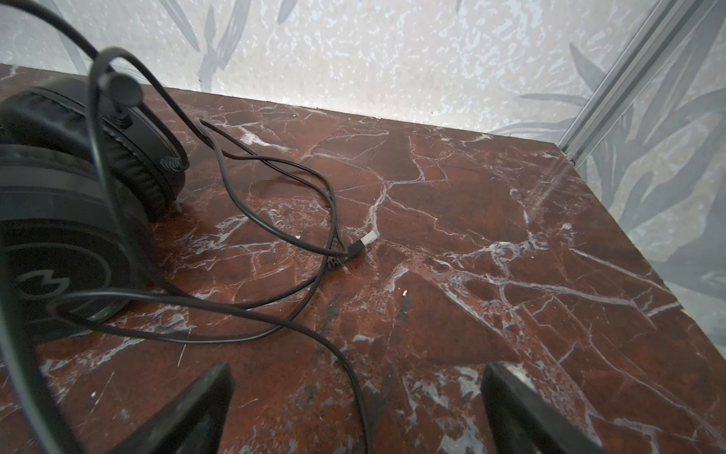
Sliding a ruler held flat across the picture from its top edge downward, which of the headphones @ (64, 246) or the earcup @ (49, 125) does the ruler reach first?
the earcup
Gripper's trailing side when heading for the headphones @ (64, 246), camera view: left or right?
right
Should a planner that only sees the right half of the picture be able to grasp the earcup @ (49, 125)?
no
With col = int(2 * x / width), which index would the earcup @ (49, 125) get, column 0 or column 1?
column 0
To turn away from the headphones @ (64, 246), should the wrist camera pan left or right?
right
